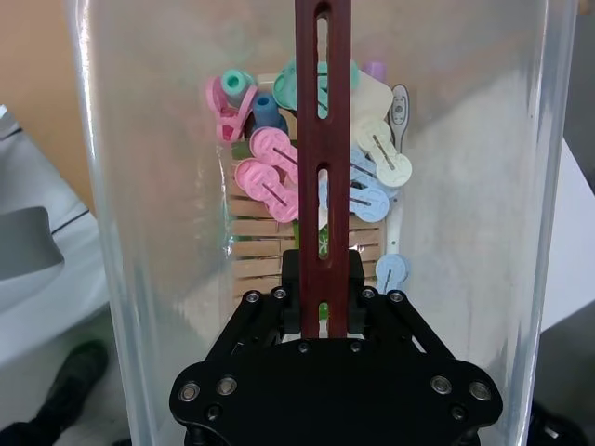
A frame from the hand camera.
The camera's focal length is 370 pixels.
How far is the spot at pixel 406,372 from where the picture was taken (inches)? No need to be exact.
Roughly 4 inches from the viewpoint.

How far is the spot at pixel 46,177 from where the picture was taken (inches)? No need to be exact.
Roughly 23 inches from the viewpoint.

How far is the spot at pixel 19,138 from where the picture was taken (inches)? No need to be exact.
Roughly 22 inches from the viewpoint.

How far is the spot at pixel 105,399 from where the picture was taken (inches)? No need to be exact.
Roughly 43 inches from the viewpoint.

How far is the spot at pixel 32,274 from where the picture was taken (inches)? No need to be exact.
Roughly 17 inches from the viewpoint.

